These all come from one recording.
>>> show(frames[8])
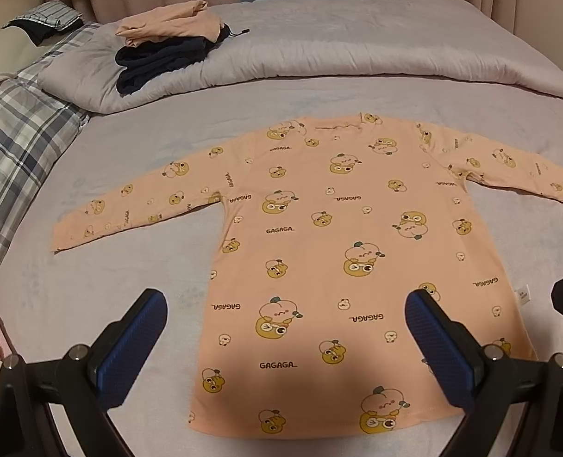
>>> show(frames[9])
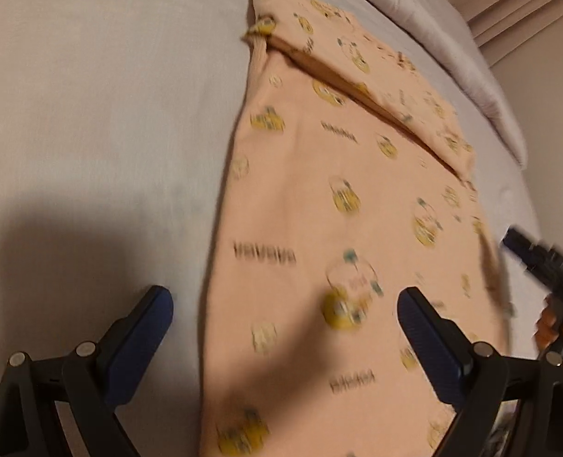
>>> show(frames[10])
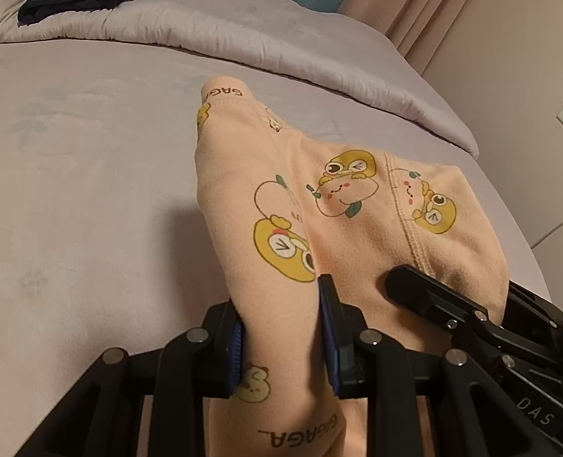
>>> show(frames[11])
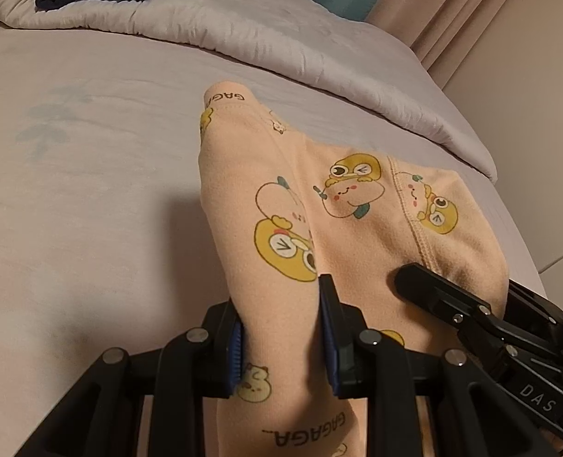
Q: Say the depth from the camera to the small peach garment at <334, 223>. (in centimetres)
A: 14.7
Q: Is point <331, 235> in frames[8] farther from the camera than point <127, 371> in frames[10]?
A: Yes
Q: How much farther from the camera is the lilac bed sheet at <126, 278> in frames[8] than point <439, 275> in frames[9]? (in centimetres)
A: 12.8
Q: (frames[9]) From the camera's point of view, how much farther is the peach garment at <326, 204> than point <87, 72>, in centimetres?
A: 5.9
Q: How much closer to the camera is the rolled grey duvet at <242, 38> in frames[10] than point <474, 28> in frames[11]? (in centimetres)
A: 55.3
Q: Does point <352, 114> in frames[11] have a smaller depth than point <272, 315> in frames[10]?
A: No
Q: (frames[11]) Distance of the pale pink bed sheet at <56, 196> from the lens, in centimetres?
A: 19.9
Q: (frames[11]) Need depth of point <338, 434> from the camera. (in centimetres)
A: 8.3
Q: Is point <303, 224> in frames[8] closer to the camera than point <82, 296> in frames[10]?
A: No
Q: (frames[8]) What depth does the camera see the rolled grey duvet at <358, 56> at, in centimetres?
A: 51.5
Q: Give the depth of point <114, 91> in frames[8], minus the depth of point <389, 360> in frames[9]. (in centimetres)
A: 44.0
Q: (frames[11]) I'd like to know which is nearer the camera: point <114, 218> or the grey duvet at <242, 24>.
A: point <114, 218>
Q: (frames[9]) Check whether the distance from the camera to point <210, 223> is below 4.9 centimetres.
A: No
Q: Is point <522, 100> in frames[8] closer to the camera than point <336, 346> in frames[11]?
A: No
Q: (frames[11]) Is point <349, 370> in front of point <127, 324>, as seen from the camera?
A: Yes
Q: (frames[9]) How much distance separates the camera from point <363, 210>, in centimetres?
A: 17.4
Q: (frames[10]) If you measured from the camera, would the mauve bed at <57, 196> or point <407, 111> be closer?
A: mauve bed at <57, 196>
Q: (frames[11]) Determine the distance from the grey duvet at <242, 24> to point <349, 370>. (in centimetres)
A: 56.2
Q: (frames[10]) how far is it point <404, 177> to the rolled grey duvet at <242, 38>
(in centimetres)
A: 50.0
